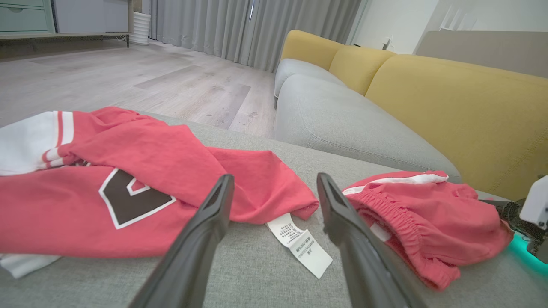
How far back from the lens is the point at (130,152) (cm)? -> It's about 16.6 centimeters away.
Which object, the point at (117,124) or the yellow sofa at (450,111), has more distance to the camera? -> Looks like the yellow sofa at (450,111).
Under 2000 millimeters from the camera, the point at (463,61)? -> Yes.
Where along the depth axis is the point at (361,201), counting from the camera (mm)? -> The depth is 201 millimeters.
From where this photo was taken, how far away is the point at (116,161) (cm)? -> 15.9 centimeters, roughly.
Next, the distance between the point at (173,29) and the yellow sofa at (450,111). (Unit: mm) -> Looks like 3614 millimeters.
